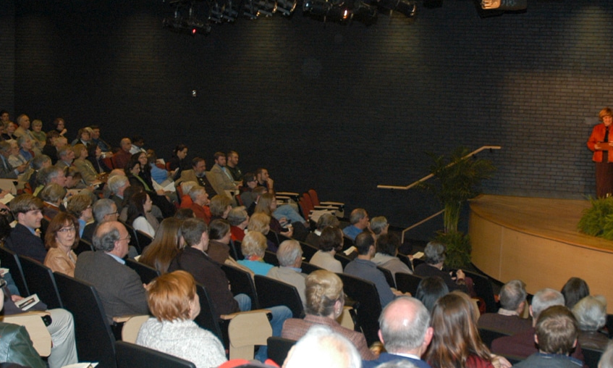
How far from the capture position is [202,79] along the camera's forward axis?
49.9 feet

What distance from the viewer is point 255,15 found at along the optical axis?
462 inches

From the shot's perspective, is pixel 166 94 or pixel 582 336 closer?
pixel 582 336

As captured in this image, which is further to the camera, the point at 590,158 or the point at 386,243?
the point at 590,158

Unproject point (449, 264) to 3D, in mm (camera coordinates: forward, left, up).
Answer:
(11664, -2106, -1179)

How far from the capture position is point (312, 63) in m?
14.5

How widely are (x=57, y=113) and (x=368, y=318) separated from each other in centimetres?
1190

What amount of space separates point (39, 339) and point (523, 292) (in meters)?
3.00

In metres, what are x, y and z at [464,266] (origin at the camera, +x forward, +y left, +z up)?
(11.81, -2.37, -1.24)

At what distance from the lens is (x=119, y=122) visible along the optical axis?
51.7 ft

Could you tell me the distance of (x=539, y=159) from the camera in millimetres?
13188

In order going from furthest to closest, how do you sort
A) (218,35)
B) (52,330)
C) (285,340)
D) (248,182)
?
(218,35), (248,182), (52,330), (285,340)

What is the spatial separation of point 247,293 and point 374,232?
3.13 m

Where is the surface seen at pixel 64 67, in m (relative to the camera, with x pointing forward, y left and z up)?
(16.01, 4.87, 2.36)

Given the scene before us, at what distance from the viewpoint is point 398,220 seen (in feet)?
46.7

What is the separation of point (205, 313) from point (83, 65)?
12.3 m

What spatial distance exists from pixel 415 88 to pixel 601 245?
582cm

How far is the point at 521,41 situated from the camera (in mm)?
13220

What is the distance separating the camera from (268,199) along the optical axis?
10361 mm

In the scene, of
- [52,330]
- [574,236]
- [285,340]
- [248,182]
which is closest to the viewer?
[285,340]

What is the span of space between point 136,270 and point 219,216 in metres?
2.23

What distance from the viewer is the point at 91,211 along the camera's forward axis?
23.6 ft

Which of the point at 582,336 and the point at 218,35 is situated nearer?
the point at 582,336
